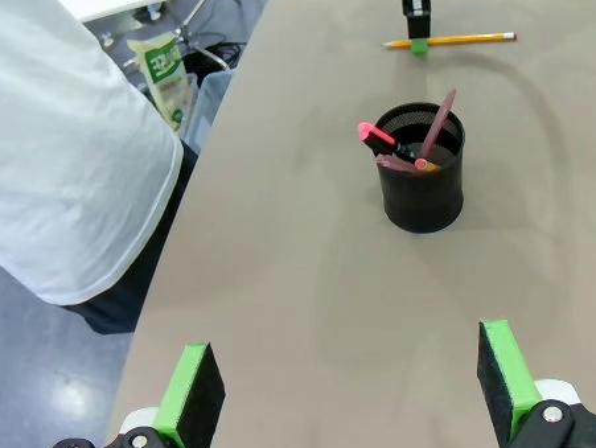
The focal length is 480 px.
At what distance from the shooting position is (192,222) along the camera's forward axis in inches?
21.64

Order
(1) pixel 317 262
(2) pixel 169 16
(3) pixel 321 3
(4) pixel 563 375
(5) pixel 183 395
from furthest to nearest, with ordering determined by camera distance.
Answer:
(2) pixel 169 16 > (3) pixel 321 3 > (1) pixel 317 262 > (4) pixel 563 375 > (5) pixel 183 395

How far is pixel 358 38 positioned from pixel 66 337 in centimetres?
163.2

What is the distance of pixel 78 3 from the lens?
1037mm

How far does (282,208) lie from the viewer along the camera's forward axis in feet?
1.728

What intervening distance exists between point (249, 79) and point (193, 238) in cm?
25.3

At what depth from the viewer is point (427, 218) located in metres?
0.441

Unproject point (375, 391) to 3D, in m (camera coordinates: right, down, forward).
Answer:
(0.066, 0.147, 0.399)

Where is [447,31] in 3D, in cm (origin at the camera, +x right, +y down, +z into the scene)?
(20.4, -26.9, 60.7)

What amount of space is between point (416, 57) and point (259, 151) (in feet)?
0.793

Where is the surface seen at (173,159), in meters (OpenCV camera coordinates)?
(-0.195, -0.100, 0.730)

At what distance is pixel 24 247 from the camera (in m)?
0.567

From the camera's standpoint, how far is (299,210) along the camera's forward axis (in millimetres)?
519

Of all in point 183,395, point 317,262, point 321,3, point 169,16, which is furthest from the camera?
point 169,16

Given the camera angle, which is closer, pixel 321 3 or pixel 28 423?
pixel 321 3

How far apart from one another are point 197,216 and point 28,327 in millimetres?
1682

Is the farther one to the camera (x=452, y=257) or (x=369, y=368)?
(x=452, y=257)

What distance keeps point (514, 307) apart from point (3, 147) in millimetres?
565

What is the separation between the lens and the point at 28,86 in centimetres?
48.1

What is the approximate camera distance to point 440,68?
0.573 metres

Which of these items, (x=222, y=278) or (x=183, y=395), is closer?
(x=183, y=395)

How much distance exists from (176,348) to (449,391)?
27.1 cm

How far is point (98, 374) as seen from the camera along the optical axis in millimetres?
1589
